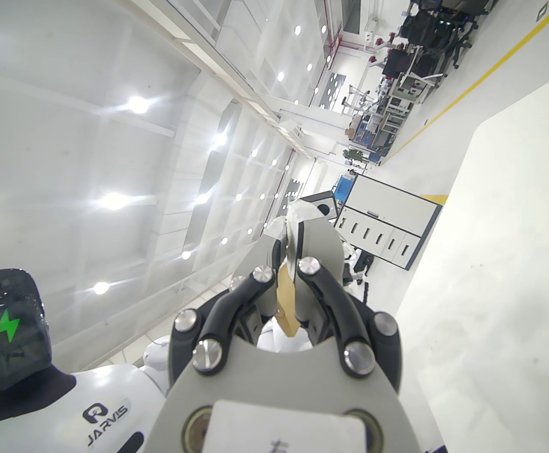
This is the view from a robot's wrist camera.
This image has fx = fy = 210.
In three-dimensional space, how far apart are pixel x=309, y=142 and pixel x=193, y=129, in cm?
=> 412.7
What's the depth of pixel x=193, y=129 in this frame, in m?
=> 3.942
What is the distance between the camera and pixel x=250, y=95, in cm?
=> 428.4
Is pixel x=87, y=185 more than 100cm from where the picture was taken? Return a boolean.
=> True
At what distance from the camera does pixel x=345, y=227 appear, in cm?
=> 214.2
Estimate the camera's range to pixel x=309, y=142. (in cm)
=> 694.1
